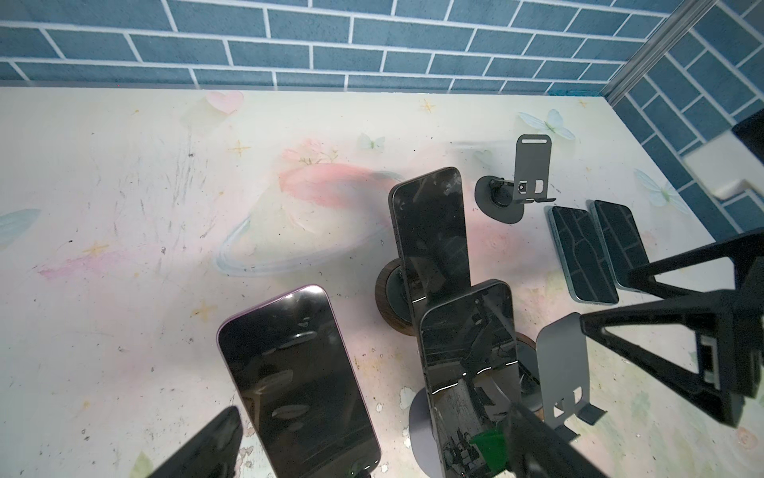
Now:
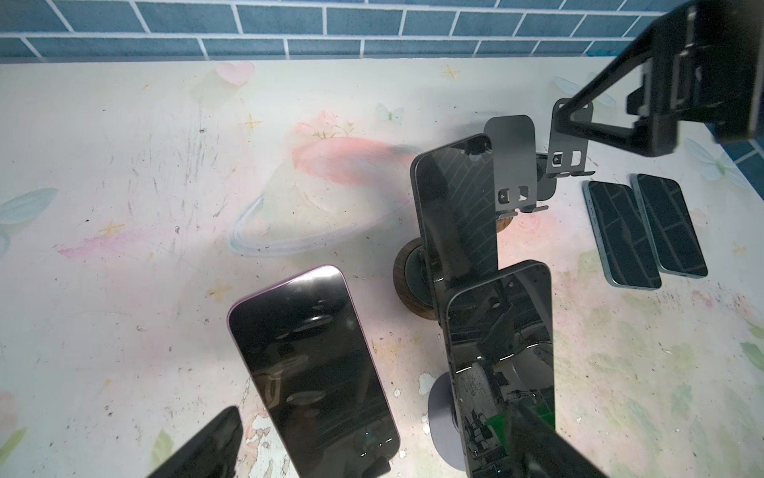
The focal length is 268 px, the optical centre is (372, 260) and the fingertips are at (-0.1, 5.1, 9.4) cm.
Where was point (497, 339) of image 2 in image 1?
[477, 354]
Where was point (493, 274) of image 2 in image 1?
[462, 292]
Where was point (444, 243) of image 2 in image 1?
[421, 263]
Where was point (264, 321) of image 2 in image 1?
[251, 338]
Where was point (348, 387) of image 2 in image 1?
[332, 401]
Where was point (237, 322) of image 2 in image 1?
[226, 340]
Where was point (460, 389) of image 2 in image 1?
[446, 406]
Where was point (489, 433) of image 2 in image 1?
[475, 453]
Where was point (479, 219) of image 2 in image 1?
[452, 241]
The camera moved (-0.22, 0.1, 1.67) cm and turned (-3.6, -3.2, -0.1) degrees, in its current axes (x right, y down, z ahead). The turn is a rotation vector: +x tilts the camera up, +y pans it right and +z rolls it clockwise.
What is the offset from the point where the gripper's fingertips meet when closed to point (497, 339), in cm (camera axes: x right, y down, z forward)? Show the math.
In image 1: (477, 354)
Lens distortion: small
With the camera's turn undone = (477, 354) rotated by (3.6, 3.2, 0.1) degrees = (492, 338)
Disparity in x = 492 - 497 = -5 px, too small to triangulate
Depth by eye: about 16.0 cm
Right of the camera: about 7.5 cm
Down from the camera: about 4.3 cm
Offset = (right, down, depth) - fingertips = (7.5, 4.3, 16.0) - (-0.1, 5.1, 9.4) = (7.6, -0.8, 6.6) cm
Would the fingertips close on that exact spot? no
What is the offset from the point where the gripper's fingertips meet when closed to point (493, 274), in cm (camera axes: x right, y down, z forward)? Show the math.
In image 1: (462, 292)
Lens distortion: small
With the camera's turn undone = (462, 292) rotated by (3.6, 3.2, 0.1) degrees = (478, 276)
Disparity in x = 478 - 493 = -15 px
Pixels from centre = 478 - 372 = 106 px
Depth = (focal length * move right - pixels from centre * move ahead) / disparity = (268 * (-0.22) - 106 * 1.67) / (-15) = (-58.96 - 177.02) / (-15) = -235.98 / (-15) = 15.7 cm
Right of the camera = (x - centre x) * depth / focal length = (493 - 372) * 15.7 / 268 = 7.1 cm
Down from the camera = (y - centre y) * depth / focal length = (274 - 260) * 15.7 / 268 = 0.8 cm
Offset = (right, down, depth) - fingertips = (7.1, 0.8, 15.7) - (-0.1, 5.1, 9.4) = (7.2, -4.3, 6.3) cm
Would the fingertips close on that exact spot? no
